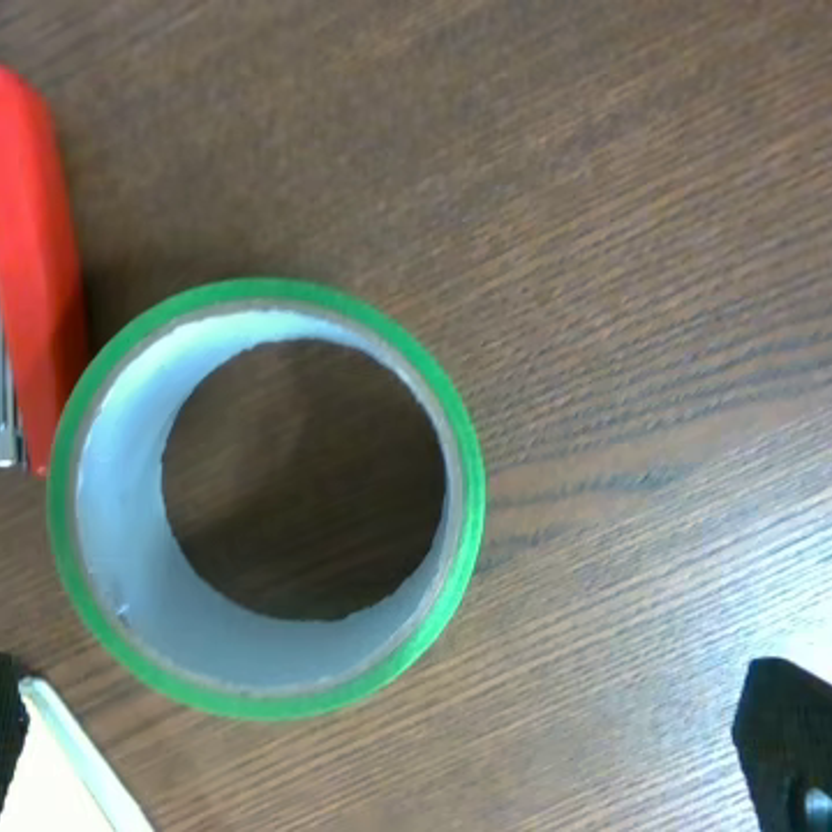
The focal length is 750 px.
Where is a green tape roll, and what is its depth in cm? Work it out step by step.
Pixel: (253, 666)
Opposite edges: (218, 713), (313, 285)
Apparent size = √((313 - 218)² + (713 - 285)²) = 438 px
Physical size ≈ 8.9 cm
Distance from the camera = focal length · physical size / apparent size = 750 · 8.9 / 438 = 15.2 cm
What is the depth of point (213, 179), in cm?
20.3
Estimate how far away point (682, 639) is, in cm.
19.4
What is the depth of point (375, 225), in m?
0.20
